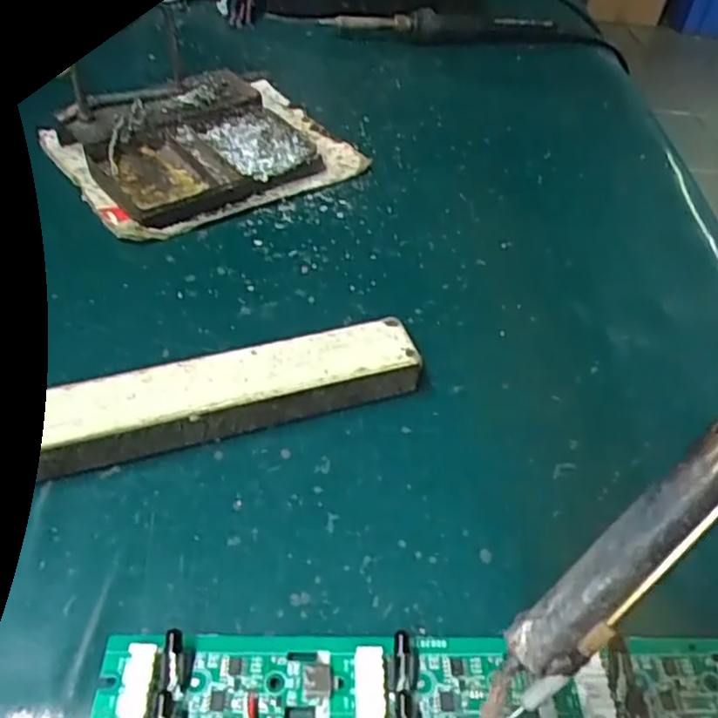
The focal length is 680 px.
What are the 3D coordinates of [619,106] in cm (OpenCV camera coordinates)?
(18.1, -17.5, 47.2)

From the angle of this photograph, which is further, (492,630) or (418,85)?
(418,85)

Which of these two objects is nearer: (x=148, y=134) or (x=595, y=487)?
(x=595, y=487)

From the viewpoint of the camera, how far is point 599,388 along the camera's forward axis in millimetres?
287

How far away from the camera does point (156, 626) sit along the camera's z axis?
203 millimetres

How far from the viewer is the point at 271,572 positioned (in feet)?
0.712

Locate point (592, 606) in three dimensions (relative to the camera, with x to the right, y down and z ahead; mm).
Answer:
(55, 58, 160)

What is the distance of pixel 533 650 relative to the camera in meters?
0.163

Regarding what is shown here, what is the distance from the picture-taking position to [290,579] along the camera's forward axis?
0.709ft

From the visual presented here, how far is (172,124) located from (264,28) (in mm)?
198

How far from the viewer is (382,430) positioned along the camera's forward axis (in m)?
0.263

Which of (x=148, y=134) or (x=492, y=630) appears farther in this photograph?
(x=148, y=134)

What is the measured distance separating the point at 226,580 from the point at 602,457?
0.477 feet

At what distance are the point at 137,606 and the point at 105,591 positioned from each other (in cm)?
1.2

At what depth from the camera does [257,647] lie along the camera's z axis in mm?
198

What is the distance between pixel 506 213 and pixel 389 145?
0.299 feet

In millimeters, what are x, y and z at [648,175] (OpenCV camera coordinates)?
(171, -108, 402)

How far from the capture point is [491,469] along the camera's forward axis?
255 mm

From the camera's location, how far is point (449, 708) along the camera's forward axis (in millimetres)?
190

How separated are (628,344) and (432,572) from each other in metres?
0.147

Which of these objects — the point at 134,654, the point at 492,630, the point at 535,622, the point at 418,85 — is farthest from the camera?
the point at 418,85

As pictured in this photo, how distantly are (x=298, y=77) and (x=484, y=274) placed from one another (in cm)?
22.2

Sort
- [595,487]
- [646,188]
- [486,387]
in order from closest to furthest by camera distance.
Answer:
[595,487], [486,387], [646,188]
